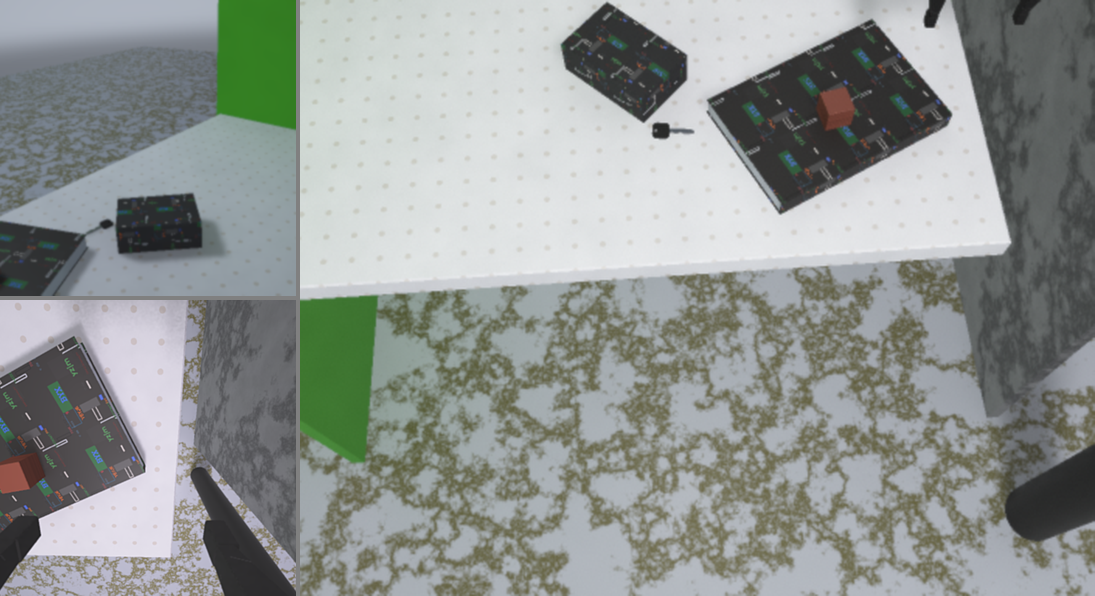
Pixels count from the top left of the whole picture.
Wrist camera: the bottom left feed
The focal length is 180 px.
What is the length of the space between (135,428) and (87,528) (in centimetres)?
15.0

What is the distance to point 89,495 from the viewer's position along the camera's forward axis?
0.676 ft

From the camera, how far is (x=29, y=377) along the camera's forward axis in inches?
6.74

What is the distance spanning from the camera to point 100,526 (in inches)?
9.58

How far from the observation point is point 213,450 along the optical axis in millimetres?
611

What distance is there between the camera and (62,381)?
0.564ft

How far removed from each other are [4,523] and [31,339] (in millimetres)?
207

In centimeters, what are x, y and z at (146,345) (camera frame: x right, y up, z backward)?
(-0.1, 10.2, -18.2)

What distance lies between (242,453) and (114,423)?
1.152ft

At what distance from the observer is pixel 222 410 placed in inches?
21.45

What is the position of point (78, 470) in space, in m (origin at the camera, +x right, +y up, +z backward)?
(-0.075, -0.024, -0.198)

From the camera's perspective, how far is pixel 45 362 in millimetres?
167

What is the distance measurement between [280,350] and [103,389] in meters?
0.309

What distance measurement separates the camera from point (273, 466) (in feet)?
1.039

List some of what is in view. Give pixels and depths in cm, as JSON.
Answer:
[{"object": "block", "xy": [18, 472], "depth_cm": 16.8}, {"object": "book", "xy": [44, 424], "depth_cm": 18.4}]
